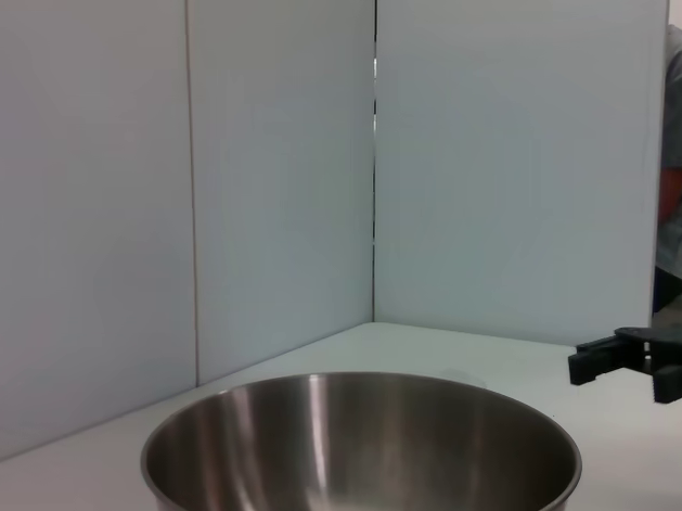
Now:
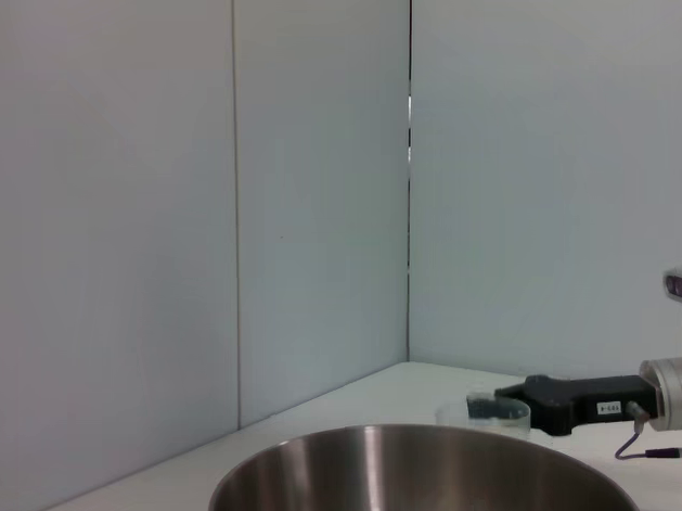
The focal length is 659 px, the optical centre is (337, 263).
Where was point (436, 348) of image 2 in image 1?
[401, 308]
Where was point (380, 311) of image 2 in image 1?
[343, 272]
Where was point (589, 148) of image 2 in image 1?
[550, 103]
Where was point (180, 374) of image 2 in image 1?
[133, 333]
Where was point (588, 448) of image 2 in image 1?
[542, 398]
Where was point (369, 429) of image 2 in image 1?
[313, 377]
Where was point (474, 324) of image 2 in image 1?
[438, 284]
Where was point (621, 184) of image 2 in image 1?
[581, 140]
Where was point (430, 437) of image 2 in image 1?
[375, 384]
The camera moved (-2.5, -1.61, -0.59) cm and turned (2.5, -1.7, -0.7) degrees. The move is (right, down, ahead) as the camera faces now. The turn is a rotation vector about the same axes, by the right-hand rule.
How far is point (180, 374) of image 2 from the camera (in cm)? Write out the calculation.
Same point in image 1: (133, 333)
Lens distortion: small
Without the rotation = (133, 333) rotated by (-2.5, 1.7, 0.7) degrees = (152, 359)
Disparity in x = 152 - 180 = -28 px
Pixels from centre = 152 - 337 = -185 px
Depth = (focal length * move right - pixels from centre * move ahead) / disparity = (659 * (-2.5) - (-185) * (-0.59)) / (-28) = (-1647.5 - 109.15) / (-28) = -1756.65 / (-28) = 62.7 cm
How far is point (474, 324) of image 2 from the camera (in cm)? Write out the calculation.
Same point in image 1: (438, 284)
Lens distortion: small
Without the rotation = (438, 284) rotated by (-2.5, 1.7, 0.7) degrees = (458, 314)
Disparity in x = 458 - 474 = -16 px
Pixels from centre = 458 - 337 = 121 px
Depth = (focal length * move right - pixels from centre * move ahead) / disparity = (659 * (-2.5) - 121 * (-0.59)) / (-16) = (-1647.5 - (-71.39)) / (-16) = -1576.11 / (-16) = 98.5 cm
